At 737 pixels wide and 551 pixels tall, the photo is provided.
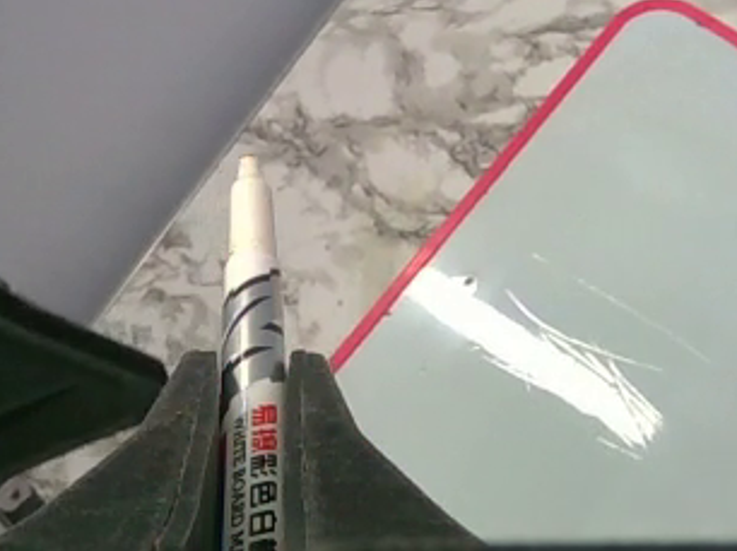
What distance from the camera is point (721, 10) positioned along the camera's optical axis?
0.634 m

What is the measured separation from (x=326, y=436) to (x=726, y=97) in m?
0.360

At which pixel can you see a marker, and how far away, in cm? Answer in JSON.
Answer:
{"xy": [246, 301], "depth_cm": 14.9}

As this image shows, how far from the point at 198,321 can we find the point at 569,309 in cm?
39.0

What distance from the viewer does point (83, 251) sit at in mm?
821

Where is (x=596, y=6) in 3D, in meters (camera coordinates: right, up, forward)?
(0.166, 0.197, 0.698)

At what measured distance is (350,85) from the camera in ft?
2.596

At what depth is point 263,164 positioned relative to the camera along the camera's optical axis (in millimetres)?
793

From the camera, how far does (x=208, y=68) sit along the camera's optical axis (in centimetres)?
85.7

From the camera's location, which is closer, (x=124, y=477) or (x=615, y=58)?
(x=124, y=477)

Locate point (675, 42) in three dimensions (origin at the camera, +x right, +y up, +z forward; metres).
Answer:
(0.136, 0.104, 0.426)

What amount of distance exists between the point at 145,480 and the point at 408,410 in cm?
30.5

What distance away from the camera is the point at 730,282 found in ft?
1.302

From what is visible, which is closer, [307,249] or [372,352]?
[372,352]

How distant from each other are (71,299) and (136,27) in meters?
0.245

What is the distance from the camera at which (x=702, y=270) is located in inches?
15.72

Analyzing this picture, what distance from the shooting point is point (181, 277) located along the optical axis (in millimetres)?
766

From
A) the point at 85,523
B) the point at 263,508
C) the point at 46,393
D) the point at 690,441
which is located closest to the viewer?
the point at 85,523
